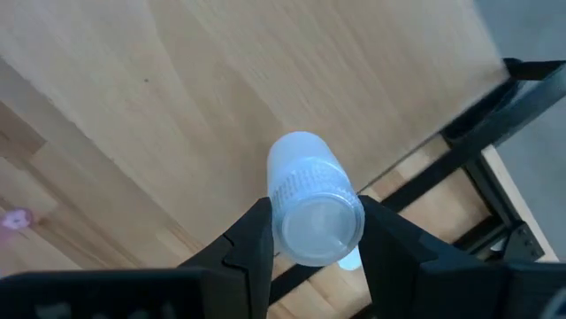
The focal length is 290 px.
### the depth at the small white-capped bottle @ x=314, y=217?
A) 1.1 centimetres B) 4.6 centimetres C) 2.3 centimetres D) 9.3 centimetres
D)

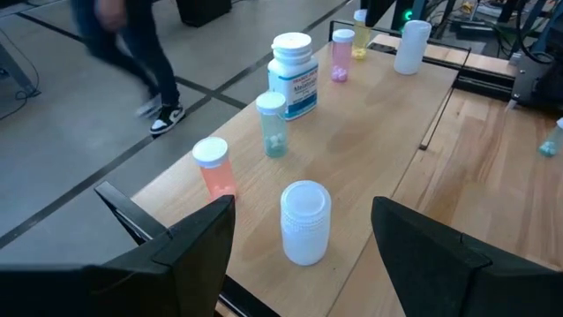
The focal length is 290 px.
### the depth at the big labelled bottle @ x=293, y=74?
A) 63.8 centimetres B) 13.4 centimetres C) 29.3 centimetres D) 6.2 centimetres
C)

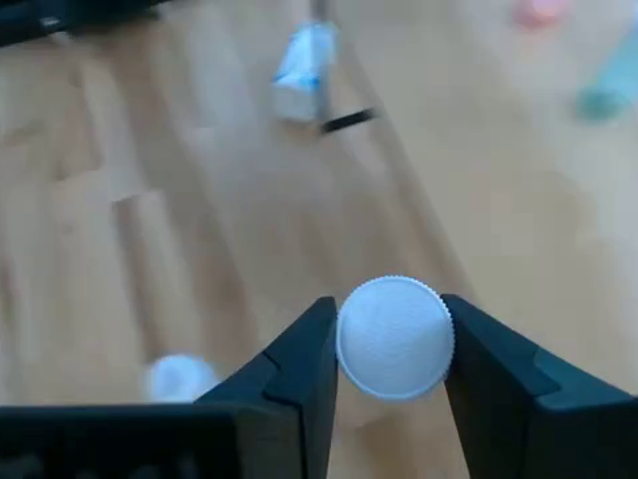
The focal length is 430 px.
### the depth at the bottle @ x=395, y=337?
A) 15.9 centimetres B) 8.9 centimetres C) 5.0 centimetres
B)

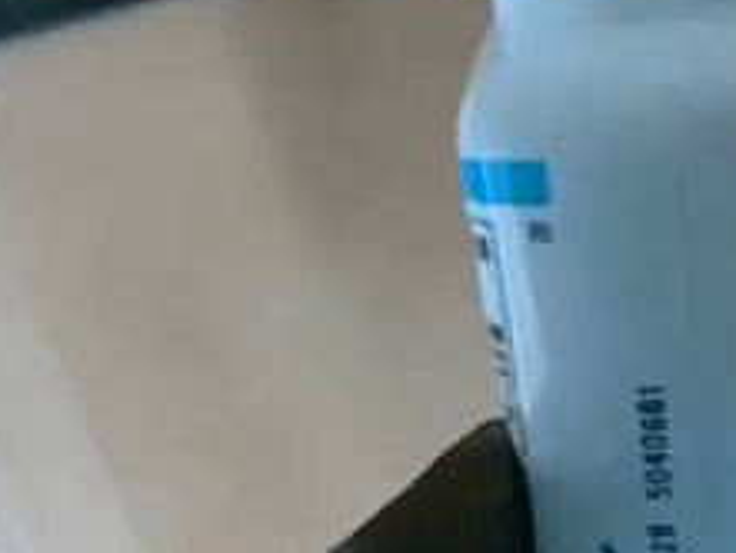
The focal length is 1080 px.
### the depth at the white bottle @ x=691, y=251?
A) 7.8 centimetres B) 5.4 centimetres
A)

